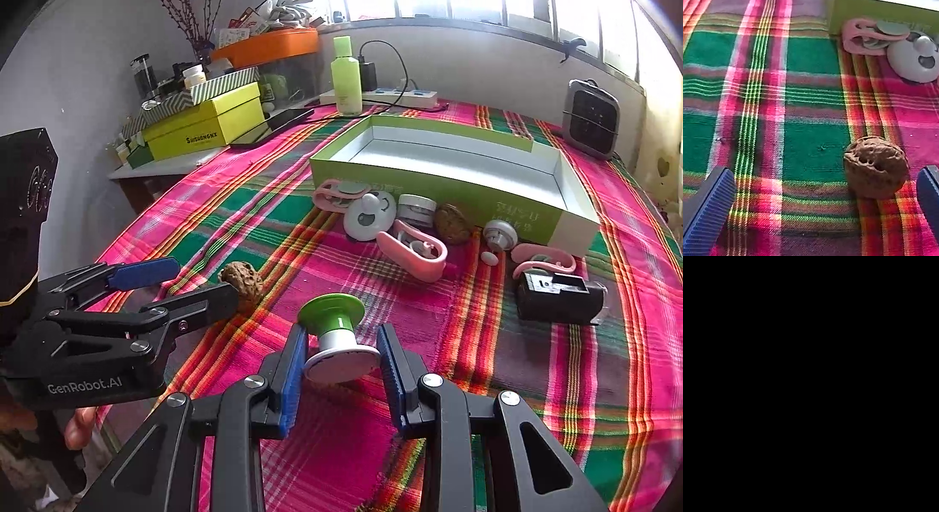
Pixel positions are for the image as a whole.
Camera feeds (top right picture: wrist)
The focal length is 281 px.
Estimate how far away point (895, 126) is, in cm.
16.4
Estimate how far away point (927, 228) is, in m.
0.12
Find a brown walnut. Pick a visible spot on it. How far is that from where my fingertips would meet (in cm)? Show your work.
Where the fingertips would meet: at (824, 168), depth ≈ 13.1 cm
Brown walnut: at (875, 168), depth ≈ 12.0 cm
Ahead = object depth - fingertip depth = 12.0 - 13.1 = -1.1 cm
Right of the fingertips ≈ 2.3 cm
Down from the fingertips ≈ -0.2 cm
Total distance = √(ahead² + right² + down²) = √((-1.1)² + 2.3² + (-0.2)²) = 2.6 cm
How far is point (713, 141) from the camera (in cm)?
14.1
